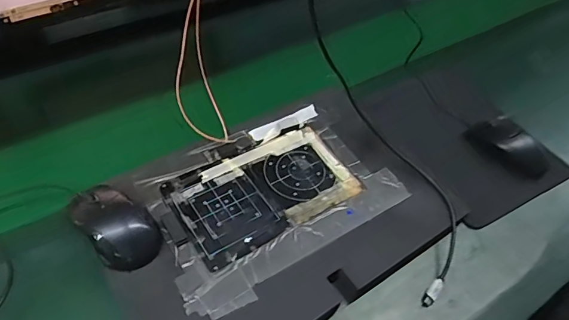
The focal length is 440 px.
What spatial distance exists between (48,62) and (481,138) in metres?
0.68

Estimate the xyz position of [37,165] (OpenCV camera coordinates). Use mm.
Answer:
(-406, 8, 724)

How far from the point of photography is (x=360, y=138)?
59.0 centimetres

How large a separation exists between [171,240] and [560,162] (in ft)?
1.81

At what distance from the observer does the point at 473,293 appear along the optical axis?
493 mm

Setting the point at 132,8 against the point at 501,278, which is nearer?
the point at 501,278

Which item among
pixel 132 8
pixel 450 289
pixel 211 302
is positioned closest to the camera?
pixel 211 302

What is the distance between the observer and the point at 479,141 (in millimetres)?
637

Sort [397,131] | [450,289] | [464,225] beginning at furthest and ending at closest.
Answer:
[397,131]
[464,225]
[450,289]

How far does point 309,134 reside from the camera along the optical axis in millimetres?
586

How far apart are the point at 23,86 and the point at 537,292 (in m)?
0.78

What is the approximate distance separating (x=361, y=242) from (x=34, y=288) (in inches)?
15.60

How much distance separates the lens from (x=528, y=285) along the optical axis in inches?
18.99

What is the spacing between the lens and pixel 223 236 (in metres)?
0.48

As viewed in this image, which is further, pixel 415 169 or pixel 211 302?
pixel 415 169

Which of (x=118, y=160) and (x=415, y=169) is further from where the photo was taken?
(x=118, y=160)

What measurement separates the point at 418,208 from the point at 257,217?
207 mm

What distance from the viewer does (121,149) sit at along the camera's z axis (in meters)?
0.75

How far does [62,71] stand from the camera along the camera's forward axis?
71.4cm

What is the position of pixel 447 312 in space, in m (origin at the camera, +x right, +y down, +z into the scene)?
(0.177, 0.165, 0.475)

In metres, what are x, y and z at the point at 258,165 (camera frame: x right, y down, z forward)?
(-0.032, 0.007, 0.543)

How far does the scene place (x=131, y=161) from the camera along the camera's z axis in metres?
0.75

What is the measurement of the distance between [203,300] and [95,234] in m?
0.12
